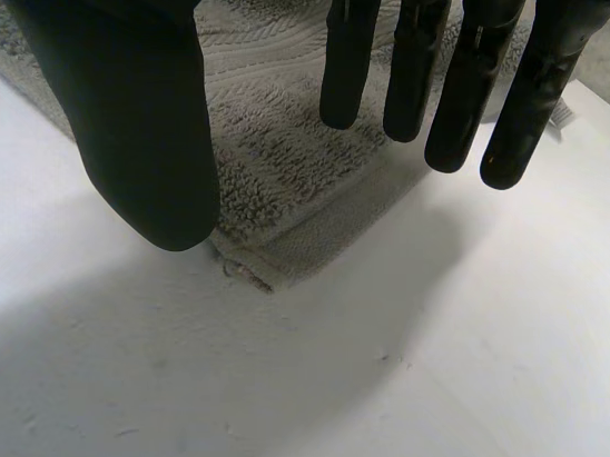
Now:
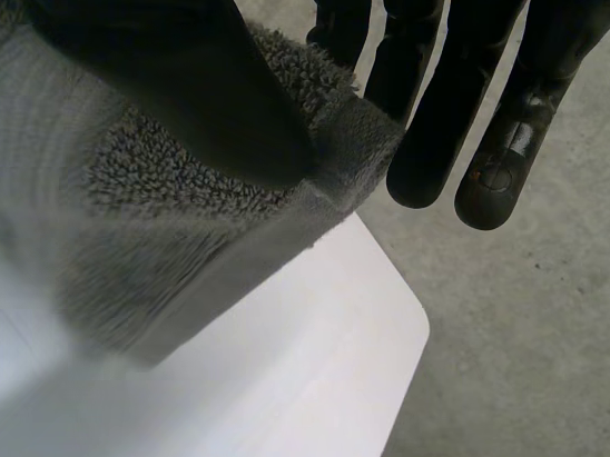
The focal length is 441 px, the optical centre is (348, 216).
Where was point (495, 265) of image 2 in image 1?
out of view
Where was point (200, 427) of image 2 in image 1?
out of view
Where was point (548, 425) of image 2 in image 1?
out of view
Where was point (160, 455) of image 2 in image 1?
out of view
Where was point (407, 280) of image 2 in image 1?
out of view
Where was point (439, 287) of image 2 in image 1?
out of view
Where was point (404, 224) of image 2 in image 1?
out of view
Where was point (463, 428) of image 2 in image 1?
out of view
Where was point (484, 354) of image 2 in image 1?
out of view
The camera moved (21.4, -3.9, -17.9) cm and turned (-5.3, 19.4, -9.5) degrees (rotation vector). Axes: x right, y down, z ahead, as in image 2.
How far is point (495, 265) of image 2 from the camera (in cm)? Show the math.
Same point in image 1: out of view, so can't triangulate
Depth by eye ≈ 72.9 cm
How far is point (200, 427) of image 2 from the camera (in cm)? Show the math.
Same point in image 1: out of view, so can't triangulate
Depth by eye ≈ 36.9 cm
